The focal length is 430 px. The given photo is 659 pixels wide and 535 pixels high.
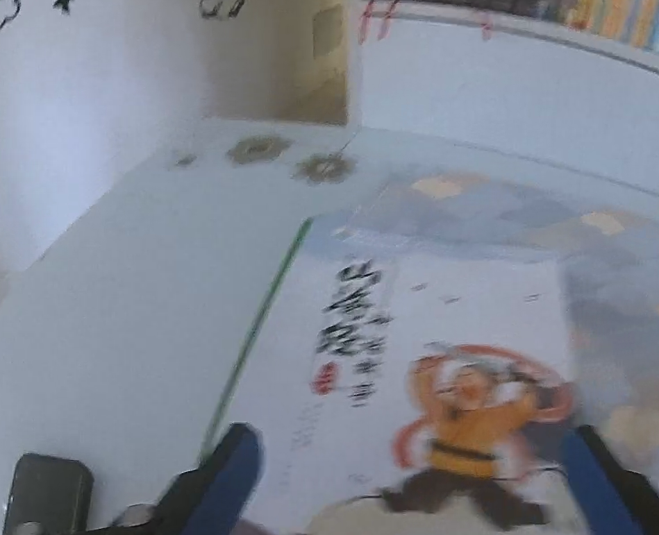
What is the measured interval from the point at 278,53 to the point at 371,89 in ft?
6.67

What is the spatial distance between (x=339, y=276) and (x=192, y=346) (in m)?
0.14

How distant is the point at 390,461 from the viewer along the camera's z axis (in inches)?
6.61

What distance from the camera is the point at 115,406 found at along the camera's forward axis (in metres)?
0.28

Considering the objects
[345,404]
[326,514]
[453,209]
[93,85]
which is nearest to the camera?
[326,514]

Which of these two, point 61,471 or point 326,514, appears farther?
point 61,471

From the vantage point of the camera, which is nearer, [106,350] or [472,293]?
[472,293]

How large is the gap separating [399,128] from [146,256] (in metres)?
0.37

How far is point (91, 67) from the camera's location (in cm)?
118.0

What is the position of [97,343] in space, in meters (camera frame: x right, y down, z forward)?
(-0.202, 0.057, 0.324)

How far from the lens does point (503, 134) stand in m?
0.51

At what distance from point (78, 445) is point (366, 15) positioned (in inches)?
21.23

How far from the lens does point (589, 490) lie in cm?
7.4

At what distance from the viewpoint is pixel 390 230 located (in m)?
0.40

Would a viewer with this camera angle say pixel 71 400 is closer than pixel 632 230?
Yes

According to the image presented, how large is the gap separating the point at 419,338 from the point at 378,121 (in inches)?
16.85

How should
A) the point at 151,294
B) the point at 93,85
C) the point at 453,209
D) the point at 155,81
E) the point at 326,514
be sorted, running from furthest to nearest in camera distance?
the point at 155,81, the point at 93,85, the point at 453,209, the point at 151,294, the point at 326,514

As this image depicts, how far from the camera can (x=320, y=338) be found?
0.22m

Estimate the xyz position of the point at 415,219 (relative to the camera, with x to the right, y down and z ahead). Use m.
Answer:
(0.083, -0.048, 0.410)

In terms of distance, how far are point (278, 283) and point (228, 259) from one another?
0.15 m

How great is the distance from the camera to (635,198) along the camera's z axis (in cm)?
43.6

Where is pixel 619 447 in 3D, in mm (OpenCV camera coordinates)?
(183, 114, 208)

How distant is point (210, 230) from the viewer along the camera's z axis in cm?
42.6
